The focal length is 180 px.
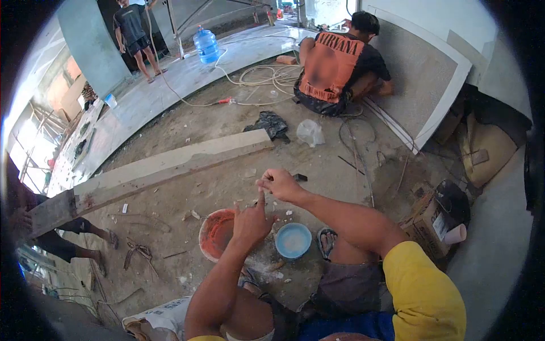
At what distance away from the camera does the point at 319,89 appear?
0.915m

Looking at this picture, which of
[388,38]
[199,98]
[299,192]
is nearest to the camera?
[299,192]

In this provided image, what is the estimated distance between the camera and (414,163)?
0.903 metres

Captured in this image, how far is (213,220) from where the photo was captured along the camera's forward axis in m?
0.757

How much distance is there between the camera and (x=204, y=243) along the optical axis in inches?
28.14

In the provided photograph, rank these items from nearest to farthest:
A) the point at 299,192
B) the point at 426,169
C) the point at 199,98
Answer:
the point at 299,192
the point at 426,169
the point at 199,98

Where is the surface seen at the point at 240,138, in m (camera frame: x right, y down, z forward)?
(-0.174, -0.179, 0.931)

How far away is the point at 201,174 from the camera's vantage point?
1.067 metres

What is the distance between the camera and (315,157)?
40.94 inches

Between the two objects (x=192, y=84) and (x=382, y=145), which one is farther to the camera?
(x=192, y=84)

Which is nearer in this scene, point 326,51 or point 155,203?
point 326,51

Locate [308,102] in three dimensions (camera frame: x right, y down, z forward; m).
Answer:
(0.232, -0.442, 1.045)

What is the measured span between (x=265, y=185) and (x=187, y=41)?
3.809 meters

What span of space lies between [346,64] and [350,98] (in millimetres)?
243

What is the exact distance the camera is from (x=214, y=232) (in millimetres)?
796

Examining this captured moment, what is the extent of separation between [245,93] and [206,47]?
3.452 ft

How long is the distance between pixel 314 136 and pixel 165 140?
3.921ft

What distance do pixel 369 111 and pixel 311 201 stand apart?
115.8cm

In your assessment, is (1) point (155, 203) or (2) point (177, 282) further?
(1) point (155, 203)

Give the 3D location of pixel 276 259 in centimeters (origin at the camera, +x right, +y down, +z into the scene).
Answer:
(1.6, 42.4, 76.5)

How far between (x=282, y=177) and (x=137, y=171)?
25.27 inches

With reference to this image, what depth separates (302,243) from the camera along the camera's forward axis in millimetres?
769

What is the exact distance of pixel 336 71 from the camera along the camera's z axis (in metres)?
0.773
